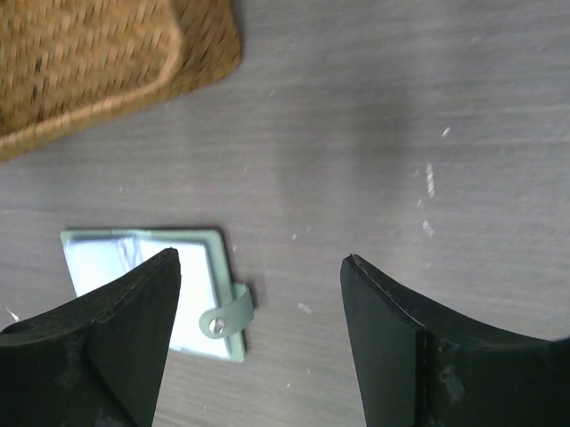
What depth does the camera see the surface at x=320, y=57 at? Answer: 20.2 cm
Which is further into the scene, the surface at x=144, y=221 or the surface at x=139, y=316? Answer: The surface at x=144, y=221
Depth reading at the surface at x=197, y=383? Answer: 32.2 cm
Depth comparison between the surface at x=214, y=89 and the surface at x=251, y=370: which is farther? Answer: The surface at x=251, y=370
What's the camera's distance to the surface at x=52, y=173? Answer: 30.2 cm
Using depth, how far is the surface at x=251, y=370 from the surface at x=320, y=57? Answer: 22.6 cm
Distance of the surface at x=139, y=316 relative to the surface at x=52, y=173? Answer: 26.1 cm
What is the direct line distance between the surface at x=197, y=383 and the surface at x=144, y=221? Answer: 14.7 cm
